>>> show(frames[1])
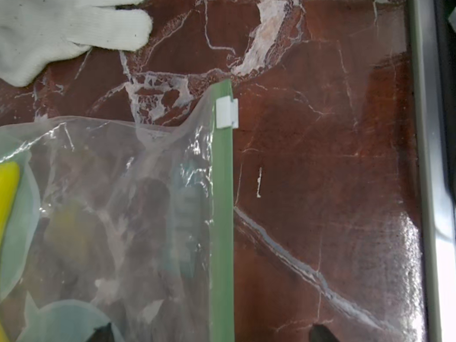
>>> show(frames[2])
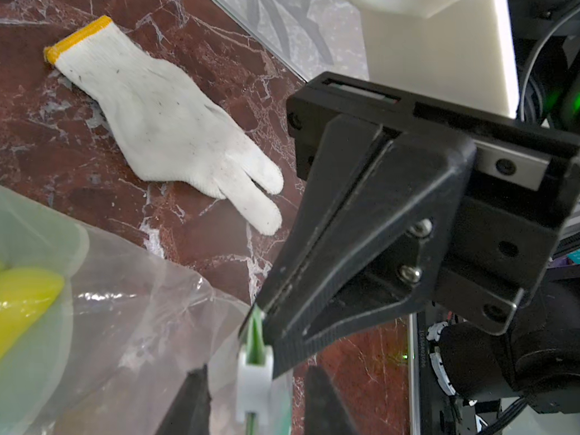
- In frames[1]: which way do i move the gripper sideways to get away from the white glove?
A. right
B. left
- A
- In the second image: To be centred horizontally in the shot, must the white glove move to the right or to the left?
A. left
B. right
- B
